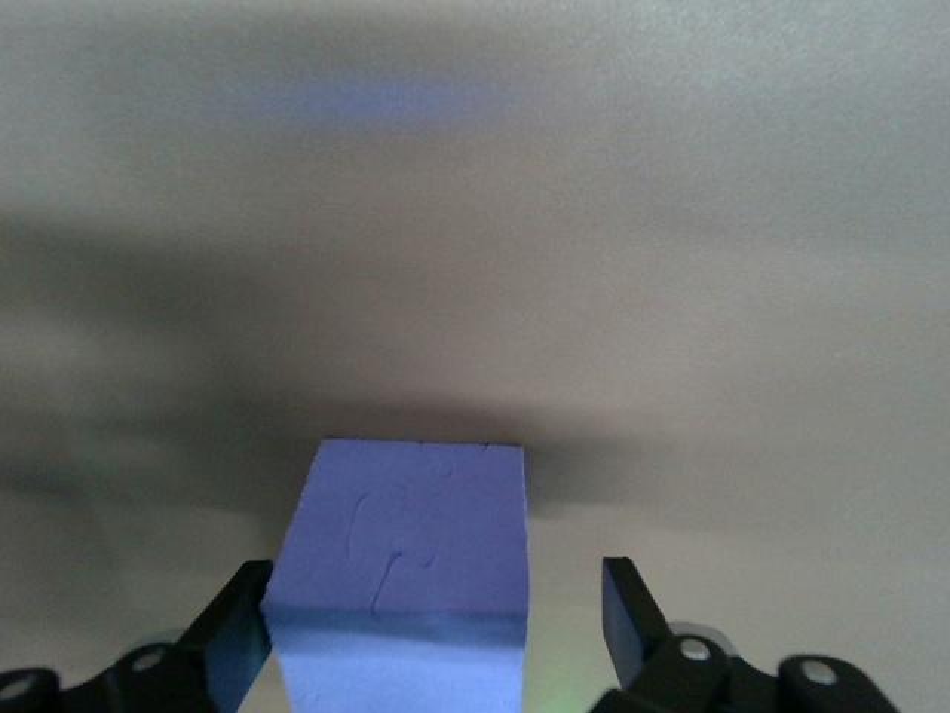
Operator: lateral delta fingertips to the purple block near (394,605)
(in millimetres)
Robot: left 8 millimeters
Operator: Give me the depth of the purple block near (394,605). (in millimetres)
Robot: 126 millimeters
